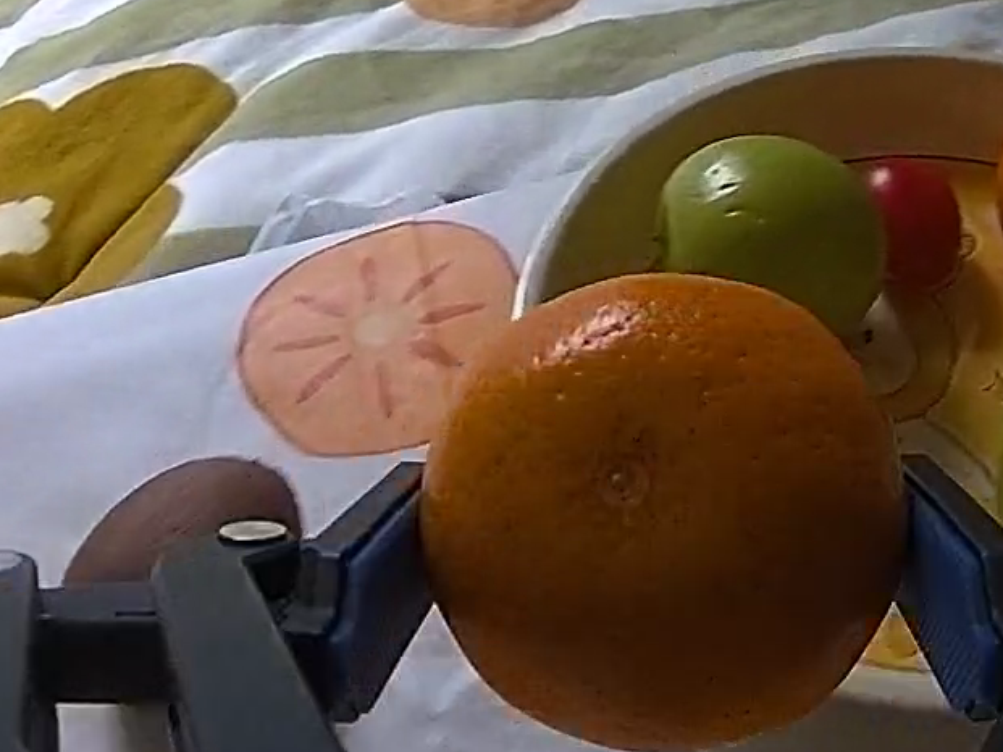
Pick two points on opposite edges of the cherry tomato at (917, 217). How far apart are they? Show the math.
Real size: about 3.6 cm
Endpoints: (906, 158), (932, 291)
Size in pixels = sqrt((932 - 906)^2 + (291 - 158)^2) = 136 px
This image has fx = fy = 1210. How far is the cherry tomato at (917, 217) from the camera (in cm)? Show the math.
Depth = focal length * real size / size in pixels = 1210 * 3.6 / 136 = 32.0 cm
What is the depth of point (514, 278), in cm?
33.8
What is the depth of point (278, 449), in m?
0.30
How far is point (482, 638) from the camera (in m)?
0.12
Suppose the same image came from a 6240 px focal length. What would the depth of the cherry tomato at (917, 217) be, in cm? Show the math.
Depth = focal length * real size / size in pixels = 6240 * 3.6 / 136 = 165.2 cm
